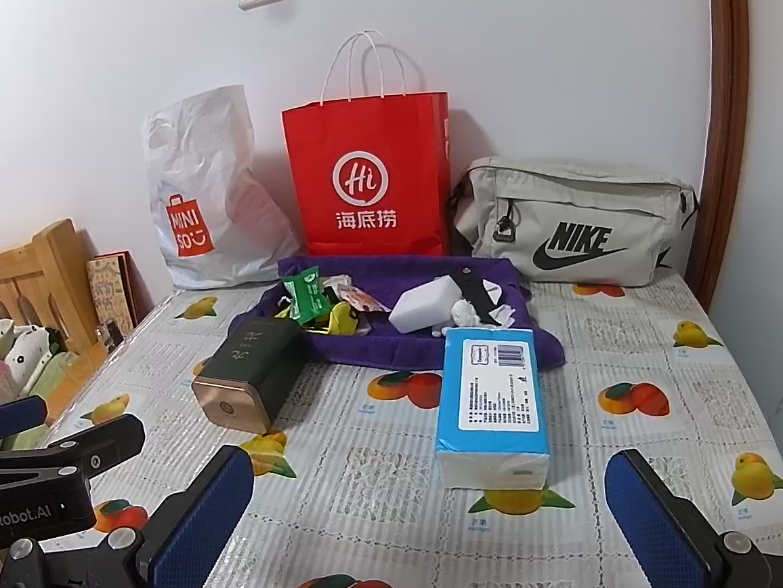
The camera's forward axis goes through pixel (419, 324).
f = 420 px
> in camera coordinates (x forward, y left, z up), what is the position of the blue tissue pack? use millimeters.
(339, -52, -62)
